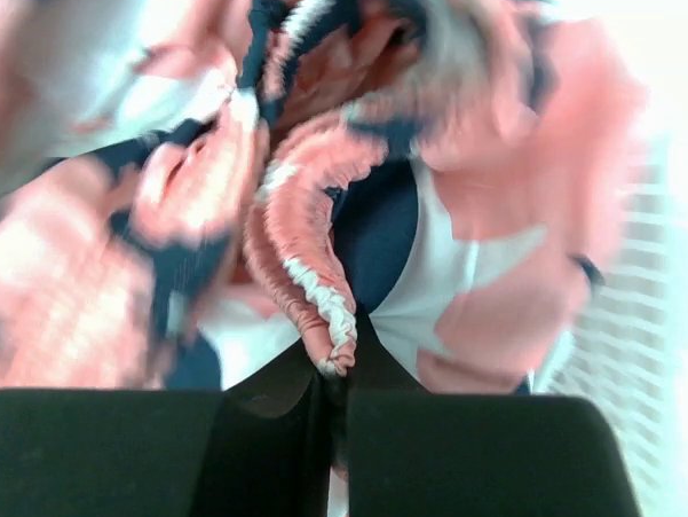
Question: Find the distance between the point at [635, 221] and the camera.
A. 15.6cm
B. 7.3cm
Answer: A. 15.6cm

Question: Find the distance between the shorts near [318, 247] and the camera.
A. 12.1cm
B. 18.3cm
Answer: A. 12.1cm

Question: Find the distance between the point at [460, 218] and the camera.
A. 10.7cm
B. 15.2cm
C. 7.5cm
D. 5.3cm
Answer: B. 15.2cm

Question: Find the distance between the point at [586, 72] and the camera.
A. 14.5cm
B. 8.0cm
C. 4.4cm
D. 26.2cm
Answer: A. 14.5cm

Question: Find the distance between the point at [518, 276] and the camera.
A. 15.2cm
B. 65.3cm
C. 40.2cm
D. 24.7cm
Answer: A. 15.2cm

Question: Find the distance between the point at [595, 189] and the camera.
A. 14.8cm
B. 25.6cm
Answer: A. 14.8cm

